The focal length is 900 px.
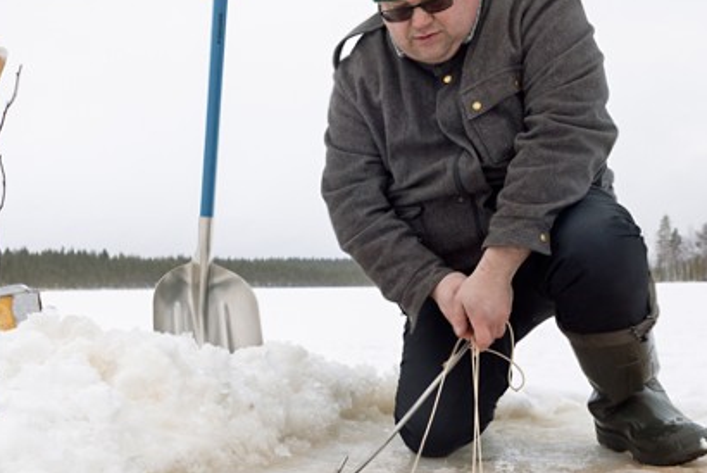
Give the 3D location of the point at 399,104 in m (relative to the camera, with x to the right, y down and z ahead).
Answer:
(0.13, -0.40, 2.75)

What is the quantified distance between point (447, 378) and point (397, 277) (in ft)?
1.45

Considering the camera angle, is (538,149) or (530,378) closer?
(538,149)

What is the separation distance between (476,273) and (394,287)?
0.34m

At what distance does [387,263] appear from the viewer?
8.89 ft

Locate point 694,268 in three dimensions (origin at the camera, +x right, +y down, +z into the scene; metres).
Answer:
(19.23, 1.84, 53.81)

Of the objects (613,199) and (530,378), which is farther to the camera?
(530,378)

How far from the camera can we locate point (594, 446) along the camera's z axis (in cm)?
307

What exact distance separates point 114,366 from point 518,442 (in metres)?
1.39

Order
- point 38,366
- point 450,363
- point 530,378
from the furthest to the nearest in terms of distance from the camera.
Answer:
point 530,378
point 38,366
point 450,363

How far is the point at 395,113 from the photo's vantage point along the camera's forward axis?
2.75 metres

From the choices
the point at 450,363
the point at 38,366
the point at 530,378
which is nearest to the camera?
the point at 450,363

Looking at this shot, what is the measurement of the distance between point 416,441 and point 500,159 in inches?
37.0

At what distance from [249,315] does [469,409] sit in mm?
1393

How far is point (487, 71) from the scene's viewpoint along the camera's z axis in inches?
103

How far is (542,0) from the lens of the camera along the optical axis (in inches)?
104

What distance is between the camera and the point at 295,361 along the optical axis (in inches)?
135

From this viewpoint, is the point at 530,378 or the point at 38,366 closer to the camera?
the point at 38,366

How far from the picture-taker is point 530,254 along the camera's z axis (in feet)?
8.79

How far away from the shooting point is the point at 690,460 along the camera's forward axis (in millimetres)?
2714

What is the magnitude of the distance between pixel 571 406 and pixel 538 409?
0.59 feet

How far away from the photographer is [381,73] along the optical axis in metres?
2.76

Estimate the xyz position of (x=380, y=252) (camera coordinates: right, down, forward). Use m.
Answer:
(0.08, 0.05, 2.73)
